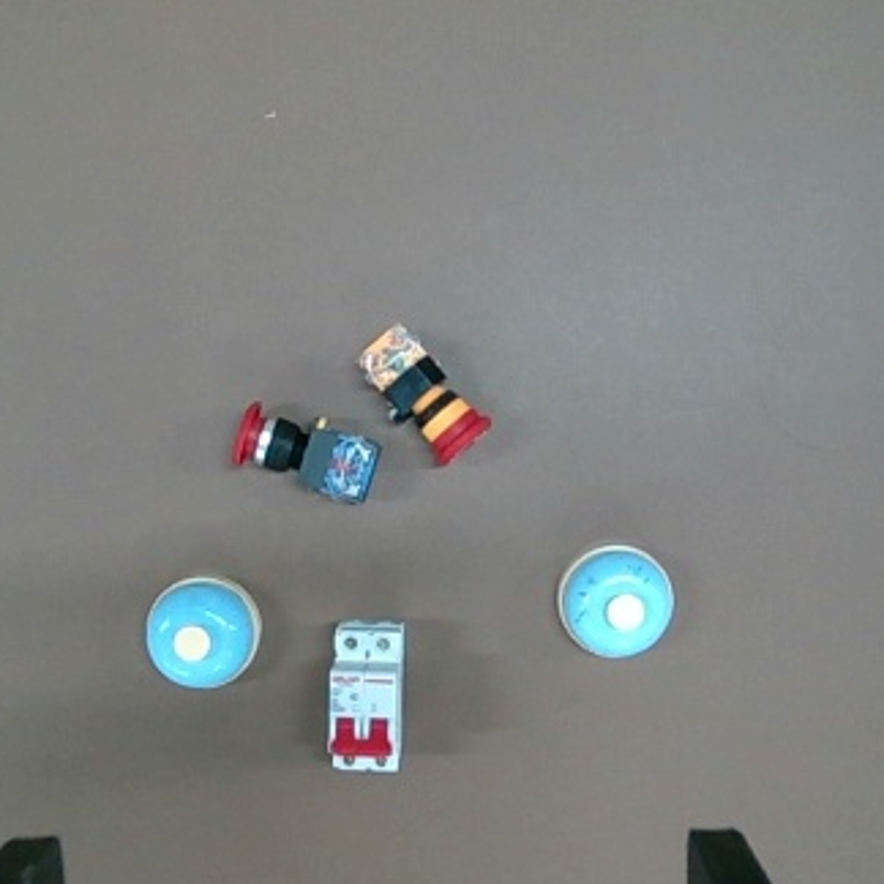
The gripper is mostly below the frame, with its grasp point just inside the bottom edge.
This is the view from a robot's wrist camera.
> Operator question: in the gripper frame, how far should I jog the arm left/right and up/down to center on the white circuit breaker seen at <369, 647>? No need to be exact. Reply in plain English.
To center the white circuit breaker seen at <369, 647> on the tool axis, the gripper moves 3 cm to the left and 8 cm down.
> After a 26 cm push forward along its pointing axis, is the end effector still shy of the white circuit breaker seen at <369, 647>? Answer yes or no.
yes
